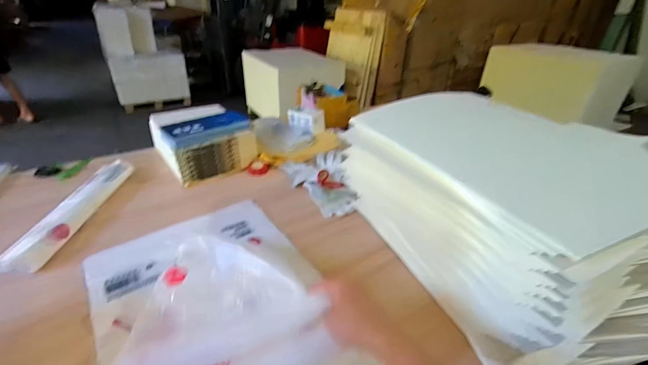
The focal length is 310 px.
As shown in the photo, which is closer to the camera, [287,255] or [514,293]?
[514,293]

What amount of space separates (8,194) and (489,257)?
122.6cm

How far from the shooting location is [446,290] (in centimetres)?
57.8

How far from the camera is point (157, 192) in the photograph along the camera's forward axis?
38.68 inches

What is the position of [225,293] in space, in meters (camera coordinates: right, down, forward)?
(-0.174, 0.196, 0.541)

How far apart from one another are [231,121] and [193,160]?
182 mm

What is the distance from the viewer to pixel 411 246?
0.64 m

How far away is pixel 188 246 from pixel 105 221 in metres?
0.43

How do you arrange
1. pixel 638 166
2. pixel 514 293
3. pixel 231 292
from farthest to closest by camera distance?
pixel 638 166 → pixel 231 292 → pixel 514 293

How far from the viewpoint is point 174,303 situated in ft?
1.79

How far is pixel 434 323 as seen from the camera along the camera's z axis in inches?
24.14

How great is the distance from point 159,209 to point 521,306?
96.1 centimetres

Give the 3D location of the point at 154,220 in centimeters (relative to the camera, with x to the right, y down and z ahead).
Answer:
(-52.3, 11.9, 95.0)

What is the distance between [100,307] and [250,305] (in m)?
0.32

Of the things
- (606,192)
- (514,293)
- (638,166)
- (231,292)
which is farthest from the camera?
(606,192)

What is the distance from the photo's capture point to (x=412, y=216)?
0.59 metres

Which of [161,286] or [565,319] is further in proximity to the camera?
[161,286]

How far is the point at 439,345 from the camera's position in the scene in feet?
1.96

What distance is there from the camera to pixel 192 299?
1.800 ft

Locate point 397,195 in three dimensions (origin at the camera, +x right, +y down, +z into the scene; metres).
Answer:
(0.143, 0.025, 0.601)

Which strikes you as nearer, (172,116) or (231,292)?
(231,292)

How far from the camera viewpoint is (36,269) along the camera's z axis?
2.137 ft

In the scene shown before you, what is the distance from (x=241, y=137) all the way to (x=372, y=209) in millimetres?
525
